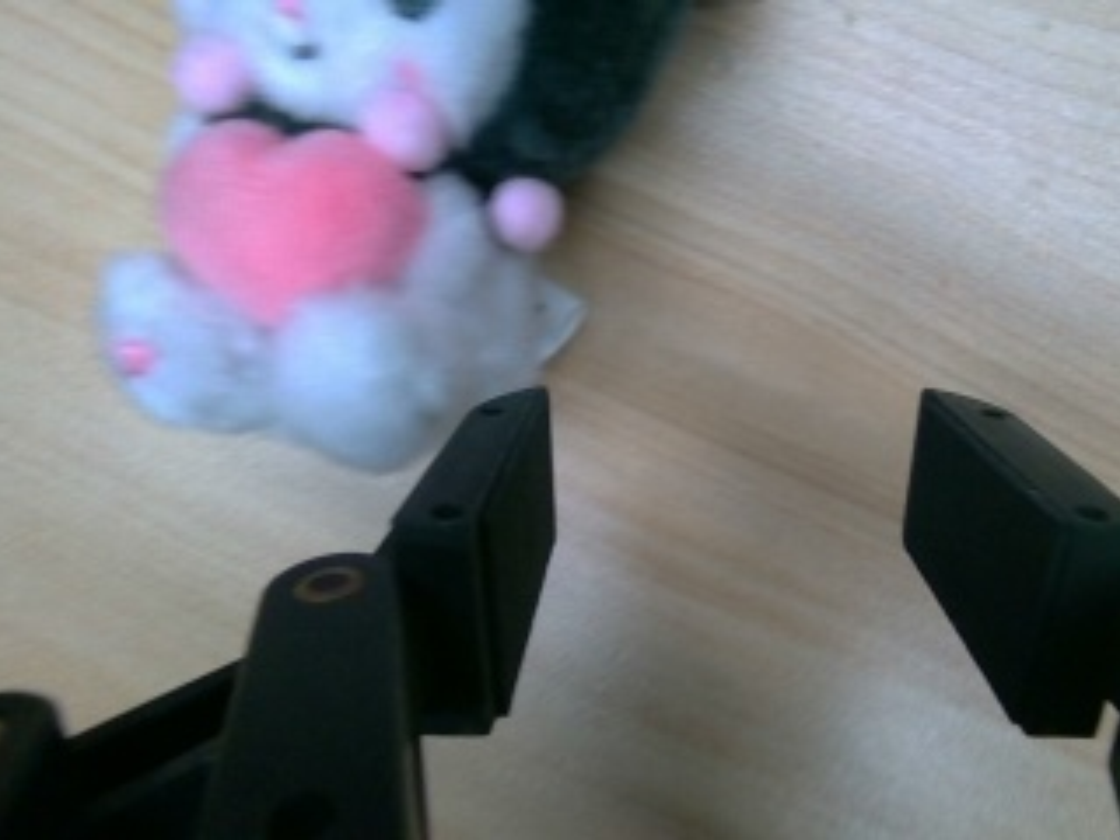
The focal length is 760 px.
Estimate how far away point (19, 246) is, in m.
0.143
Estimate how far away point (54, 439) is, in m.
0.146
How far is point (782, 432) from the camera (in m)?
0.137
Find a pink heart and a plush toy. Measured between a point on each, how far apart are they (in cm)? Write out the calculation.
Pink heart: at (292, 215), depth ≈ 9.1 cm
Plush toy: at (344, 306), depth ≈ 9.3 cm
Difference in the image plane ≈ 1.2 cm
Depth difference = 9.3 - 9.1 = 0.2 cm
Distance = √(difference in the image plane² + depth difference²) = √(1.2² + 0.2²) = 1.2 cm
